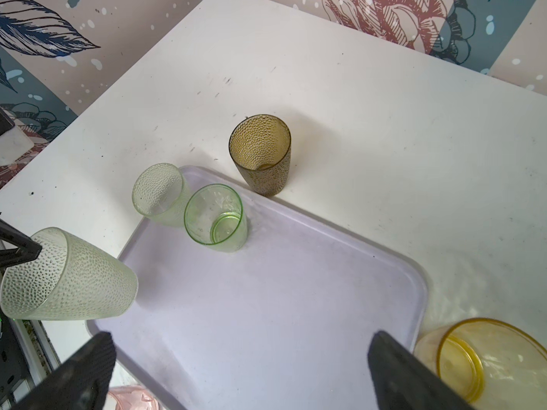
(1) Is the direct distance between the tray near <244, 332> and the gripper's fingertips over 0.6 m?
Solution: No
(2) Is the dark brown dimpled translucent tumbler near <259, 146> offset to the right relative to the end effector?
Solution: Yes
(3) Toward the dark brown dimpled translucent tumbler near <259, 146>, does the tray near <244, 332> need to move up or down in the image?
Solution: Up
